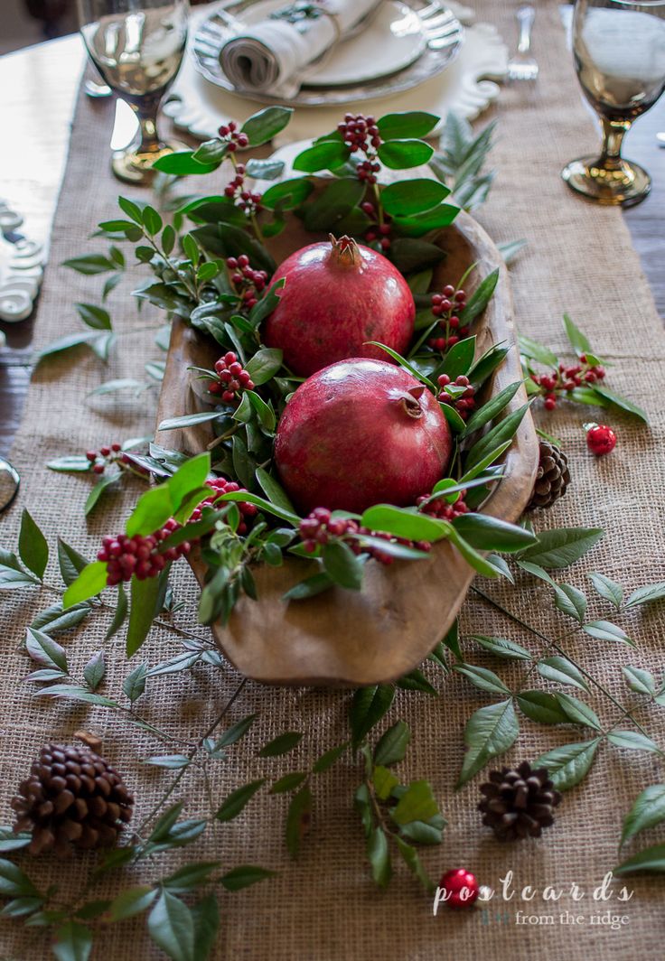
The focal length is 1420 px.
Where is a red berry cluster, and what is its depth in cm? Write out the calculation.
Pixel: (349, 535)
Opposite edges: (300, 525), (428, 550)
Size in pixels = √((428 − 300)² + (550 − 525)²) = 130 px
Physical size ≈ 6.6 cm
Distance = focal length × physical size ÷ size in pixels = 1420 × 6.6 ÷ 130 = 72.1 cm
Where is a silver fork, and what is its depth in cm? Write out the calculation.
Pixel: (524, 48)
Opposite edges: (522, 79), (527, 5)
Size in pixels = √((527 − 522)² + (79 − 5)²) = 74 px
Physical size ≈ 7.1 cm
Distance = focal length × physical size ÷ size in pixels = 1420 × 7.1 ÷ 74 = 136.2 cm
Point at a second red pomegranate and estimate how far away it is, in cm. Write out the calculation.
Pixel: (338, 305)
Opposite edges: (266, 325), (407, 288)
Size in pixels = √((407 − 266)² + (325 − 288)²) = 146 px
Physical size ≈ 8.9 cm
Distance = focal length × physical size ÷ size in pixels = 1420 × 8.9 ÷ 146 = 86.6 cm
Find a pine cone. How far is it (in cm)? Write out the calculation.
Pixel: (71, 800)
Opposite edges: (14, 810), (127, 791)
Size in pixels = √((127 − 14)² + (810 − 791)²) = 115 px
Physical size ≈ 6.0 cm
Distance = focal length × physical size ÷ size in pixels = 1420 × 6.0 ÷ 115 = 74.1 cm
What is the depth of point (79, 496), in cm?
94.6
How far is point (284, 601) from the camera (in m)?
0.721
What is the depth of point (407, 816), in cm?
73.8
